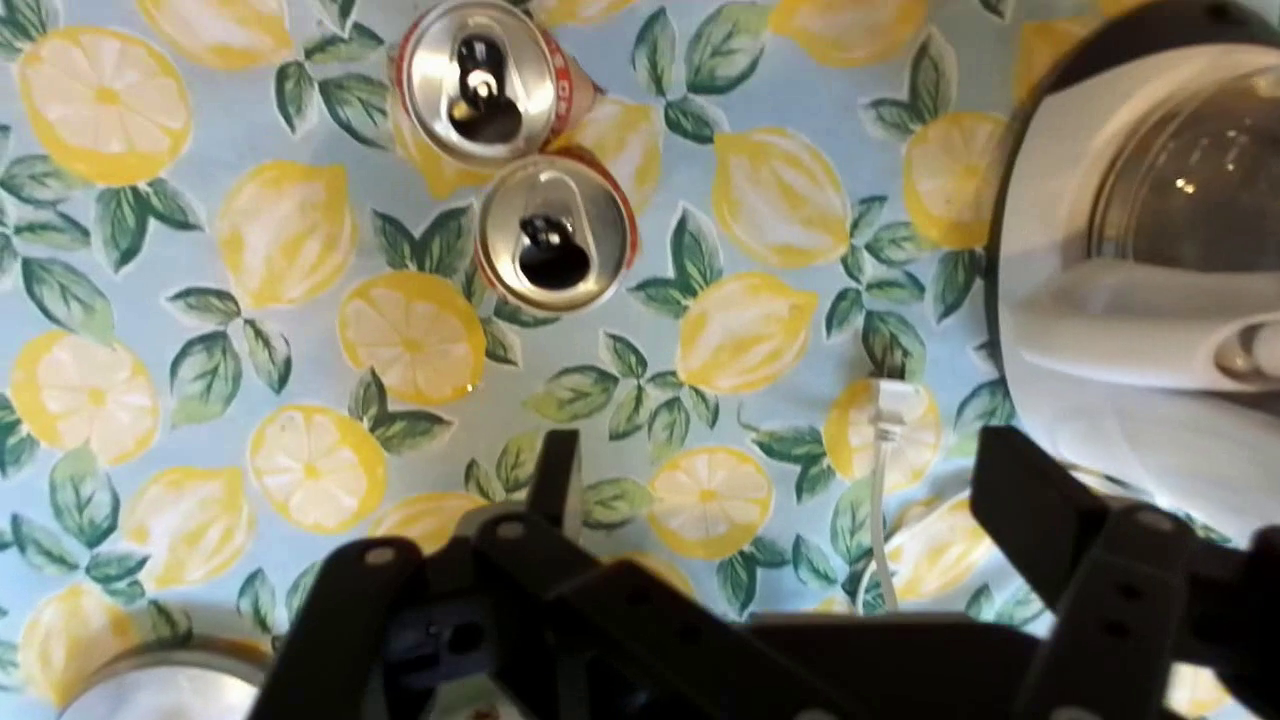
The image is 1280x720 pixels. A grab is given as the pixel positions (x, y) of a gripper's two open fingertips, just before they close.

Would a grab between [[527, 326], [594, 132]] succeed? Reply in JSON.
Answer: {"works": true}

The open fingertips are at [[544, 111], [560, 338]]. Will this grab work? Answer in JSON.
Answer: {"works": true}

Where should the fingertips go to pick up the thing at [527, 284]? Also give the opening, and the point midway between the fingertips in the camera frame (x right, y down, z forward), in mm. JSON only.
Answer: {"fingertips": [[464, 177], [644, 278]], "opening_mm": 77, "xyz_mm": [-34, -52, 279]}

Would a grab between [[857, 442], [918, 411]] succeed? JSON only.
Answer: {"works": false, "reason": "slips"}

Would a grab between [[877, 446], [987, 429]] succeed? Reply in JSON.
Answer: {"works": false, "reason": "blocked"}

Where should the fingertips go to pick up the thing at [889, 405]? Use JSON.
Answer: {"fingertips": [[852, 426], [931, 424]]}

